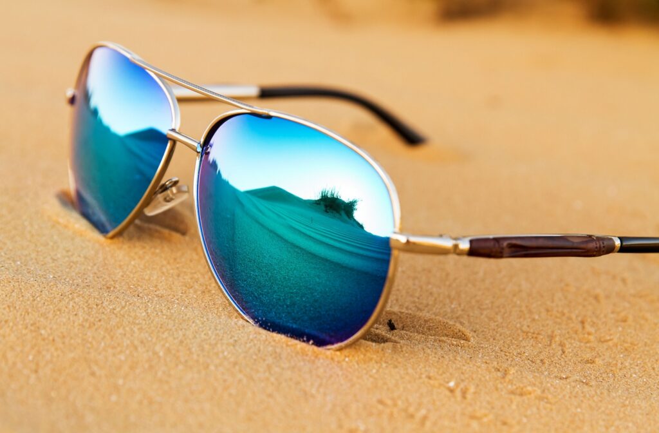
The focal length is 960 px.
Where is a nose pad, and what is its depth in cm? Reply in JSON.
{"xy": [167, 196], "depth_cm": 24.7}
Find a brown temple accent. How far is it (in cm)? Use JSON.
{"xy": [542, 246], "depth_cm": 19.9}
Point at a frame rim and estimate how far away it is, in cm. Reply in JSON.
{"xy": [358, 153], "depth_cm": 20.1}
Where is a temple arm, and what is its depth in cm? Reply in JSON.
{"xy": [304, 92], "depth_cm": 34.8}
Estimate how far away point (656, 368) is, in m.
0.23
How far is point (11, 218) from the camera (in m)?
0.26
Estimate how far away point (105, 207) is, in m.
0.26
